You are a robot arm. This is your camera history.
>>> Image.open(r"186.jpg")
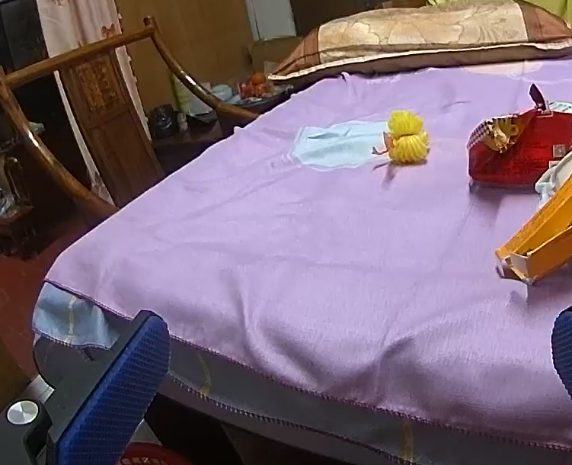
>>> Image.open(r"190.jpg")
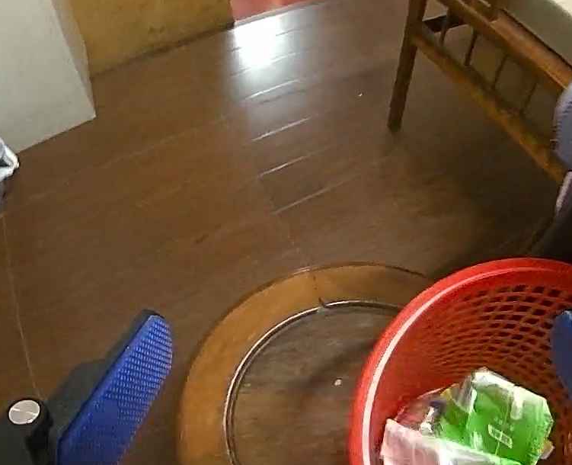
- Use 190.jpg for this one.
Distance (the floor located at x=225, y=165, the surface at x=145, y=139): 22 centimetres
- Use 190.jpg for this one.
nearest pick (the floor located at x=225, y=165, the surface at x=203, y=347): the surface at x=203, y=347
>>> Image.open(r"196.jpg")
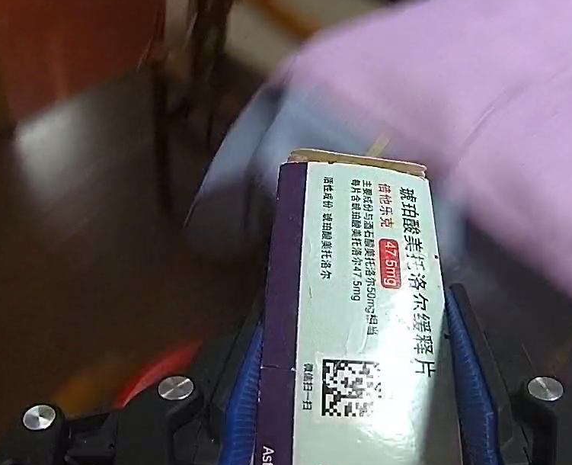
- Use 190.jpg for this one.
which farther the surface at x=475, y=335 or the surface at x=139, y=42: the surface at x=139, y=42
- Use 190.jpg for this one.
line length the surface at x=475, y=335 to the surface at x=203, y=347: 24 centimetres
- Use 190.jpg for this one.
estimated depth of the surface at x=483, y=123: 105 centimetres
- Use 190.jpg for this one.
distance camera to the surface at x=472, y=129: 104 centimetres
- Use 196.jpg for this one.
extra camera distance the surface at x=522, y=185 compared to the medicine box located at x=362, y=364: 10 centimetres
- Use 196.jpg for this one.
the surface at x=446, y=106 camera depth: 22 centimetres
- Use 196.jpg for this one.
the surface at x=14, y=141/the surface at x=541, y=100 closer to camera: the surface at x=541, y=100
